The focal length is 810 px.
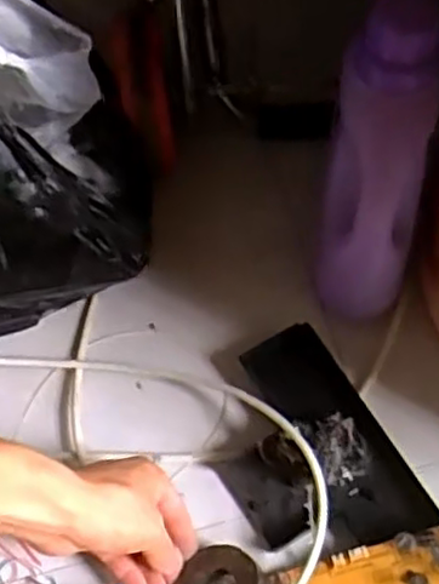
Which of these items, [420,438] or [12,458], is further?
[420,438]

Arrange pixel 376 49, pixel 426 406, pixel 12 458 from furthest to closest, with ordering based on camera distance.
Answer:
pixel 426 406 → pixel 376 49 → pixel 12 458

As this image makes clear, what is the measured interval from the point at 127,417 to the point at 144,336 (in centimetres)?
7.8

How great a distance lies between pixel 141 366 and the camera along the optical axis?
2.289 ft

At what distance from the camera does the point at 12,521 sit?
47.7 centimetres

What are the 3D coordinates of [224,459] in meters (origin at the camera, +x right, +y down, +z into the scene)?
(0.005, 0.134, 0.633)

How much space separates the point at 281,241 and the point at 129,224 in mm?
174

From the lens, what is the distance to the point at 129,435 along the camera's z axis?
2.145 ft

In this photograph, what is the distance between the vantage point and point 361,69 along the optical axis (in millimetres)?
539

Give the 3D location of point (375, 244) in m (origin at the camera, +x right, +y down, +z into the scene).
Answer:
(0.120, -0.036, 0.618)

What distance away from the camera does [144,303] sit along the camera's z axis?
0.72m

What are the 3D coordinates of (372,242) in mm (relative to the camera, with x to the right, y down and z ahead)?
(117, -36, 616)

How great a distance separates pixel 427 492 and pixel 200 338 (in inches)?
9.22

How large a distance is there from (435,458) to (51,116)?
412 mm

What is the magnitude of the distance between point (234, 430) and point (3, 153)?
28.2 centimetres

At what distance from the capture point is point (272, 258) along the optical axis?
0.76 meters

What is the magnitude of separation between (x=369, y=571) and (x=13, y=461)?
26.9 cm

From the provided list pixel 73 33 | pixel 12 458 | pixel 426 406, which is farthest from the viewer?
pixel 426 406

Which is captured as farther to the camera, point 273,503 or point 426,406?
point 426,406

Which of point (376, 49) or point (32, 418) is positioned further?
point (32, 418)

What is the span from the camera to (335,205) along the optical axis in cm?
62.0

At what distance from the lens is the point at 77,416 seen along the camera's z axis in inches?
26.06

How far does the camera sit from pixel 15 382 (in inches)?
26.76
